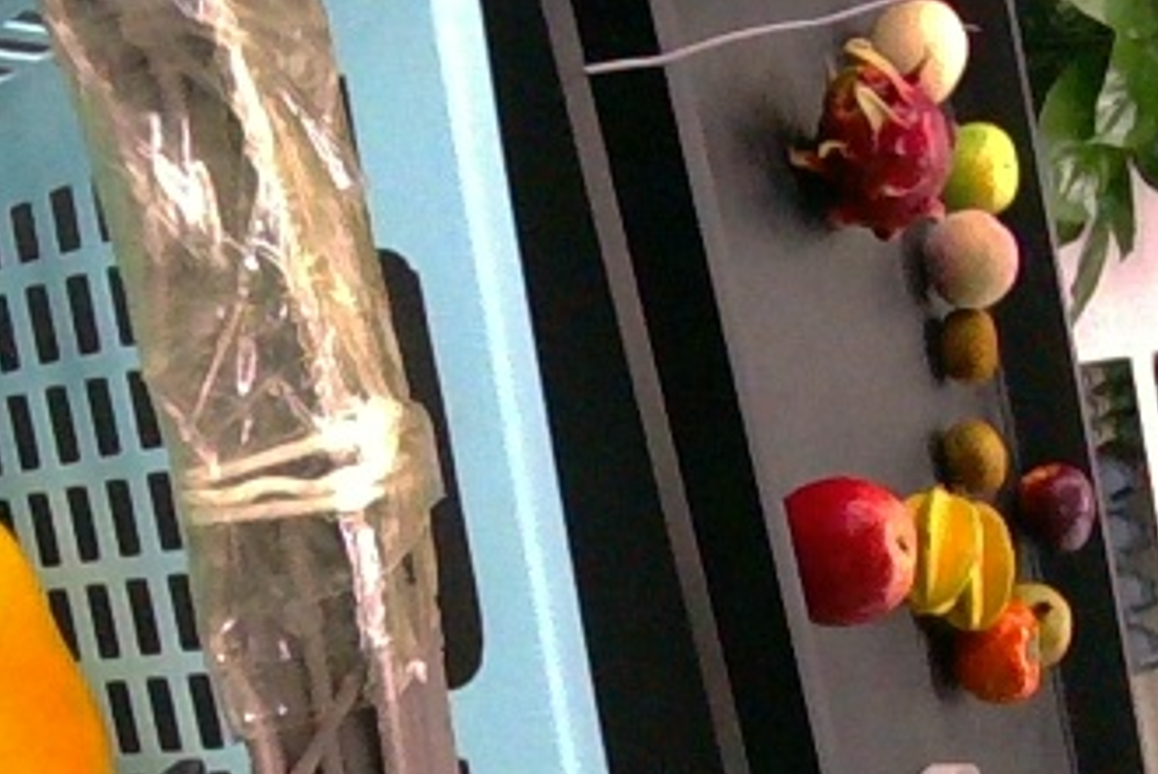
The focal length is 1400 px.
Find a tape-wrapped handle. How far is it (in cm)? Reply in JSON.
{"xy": [243, 379], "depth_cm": 10.0}
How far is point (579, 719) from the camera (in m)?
0.356
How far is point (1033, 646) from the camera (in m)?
1.181
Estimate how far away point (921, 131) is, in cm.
97.5
